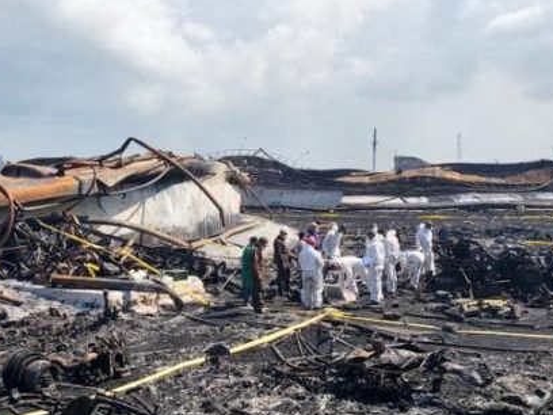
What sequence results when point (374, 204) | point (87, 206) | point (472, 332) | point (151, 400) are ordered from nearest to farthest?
point (151, 400) → point (472, 332) → point (87, 206) → point (374, 204)

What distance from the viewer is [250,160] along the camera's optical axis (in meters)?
40.8

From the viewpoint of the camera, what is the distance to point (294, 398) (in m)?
9.24

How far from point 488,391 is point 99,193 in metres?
14.1

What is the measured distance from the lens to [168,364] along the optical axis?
35.9ft

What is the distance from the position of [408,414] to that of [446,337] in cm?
470

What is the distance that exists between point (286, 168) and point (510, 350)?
28.9m

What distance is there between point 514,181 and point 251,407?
34.3 m

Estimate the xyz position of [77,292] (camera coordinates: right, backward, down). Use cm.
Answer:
(-400, -1501, 171)

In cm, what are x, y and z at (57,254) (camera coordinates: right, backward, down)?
(-502, -1709, 107)

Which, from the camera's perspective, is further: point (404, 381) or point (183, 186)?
point (183, 186)

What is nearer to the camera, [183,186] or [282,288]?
[282,288]

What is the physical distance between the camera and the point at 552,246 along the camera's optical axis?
2462 centimetres

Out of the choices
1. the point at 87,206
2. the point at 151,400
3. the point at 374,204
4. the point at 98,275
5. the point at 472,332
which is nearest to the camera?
the point at 151,400

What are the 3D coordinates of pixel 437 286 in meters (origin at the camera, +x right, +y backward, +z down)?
(3.75, -18.06, 1.86)

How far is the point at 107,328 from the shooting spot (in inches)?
524

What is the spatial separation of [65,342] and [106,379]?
7.68 feet

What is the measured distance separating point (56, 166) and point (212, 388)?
1401 centimetres

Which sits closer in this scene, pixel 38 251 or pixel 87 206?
pixel 38 251

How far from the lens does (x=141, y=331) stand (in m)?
13.4

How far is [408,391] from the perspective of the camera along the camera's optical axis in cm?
921

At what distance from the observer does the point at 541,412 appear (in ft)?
28.4

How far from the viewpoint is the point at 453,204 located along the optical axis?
36.9m
